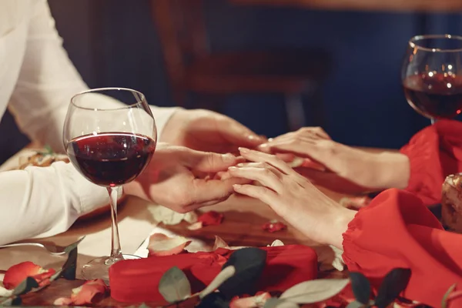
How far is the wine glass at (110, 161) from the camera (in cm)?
120.9
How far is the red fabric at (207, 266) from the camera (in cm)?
116.0
